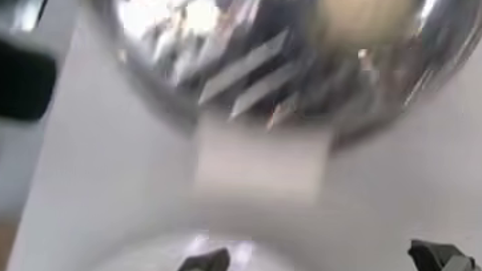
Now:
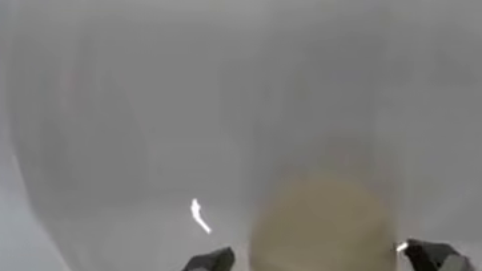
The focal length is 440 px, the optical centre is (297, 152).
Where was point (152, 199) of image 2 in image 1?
out of view
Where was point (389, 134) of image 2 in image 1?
out of view
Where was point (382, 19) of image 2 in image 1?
out of view
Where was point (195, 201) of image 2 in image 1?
out of view
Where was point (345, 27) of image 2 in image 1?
out of view
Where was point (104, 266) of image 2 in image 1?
out of view
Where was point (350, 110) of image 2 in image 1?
out of view
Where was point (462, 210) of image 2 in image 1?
out of view
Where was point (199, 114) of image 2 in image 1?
out of view
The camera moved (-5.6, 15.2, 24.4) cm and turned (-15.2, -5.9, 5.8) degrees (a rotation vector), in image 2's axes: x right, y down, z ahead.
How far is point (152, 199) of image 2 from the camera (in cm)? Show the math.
Match in image 1: out of view, so can't triangulate
Depth: about 24.2 cm
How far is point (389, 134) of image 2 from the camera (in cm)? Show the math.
Match in image 1: out of view, so can't triangulate
Depth: about 24.7 cm
